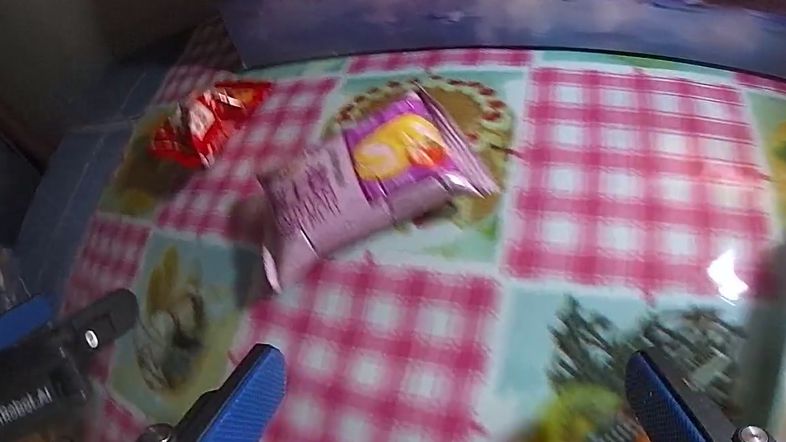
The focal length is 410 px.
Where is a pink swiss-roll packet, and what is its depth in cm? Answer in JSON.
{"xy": [398, 165], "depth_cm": 16.4}
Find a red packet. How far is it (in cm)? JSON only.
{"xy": [202, 123], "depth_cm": 21.4}
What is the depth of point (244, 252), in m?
0.21
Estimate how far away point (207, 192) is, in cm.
23.8
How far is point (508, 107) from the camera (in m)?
0.21
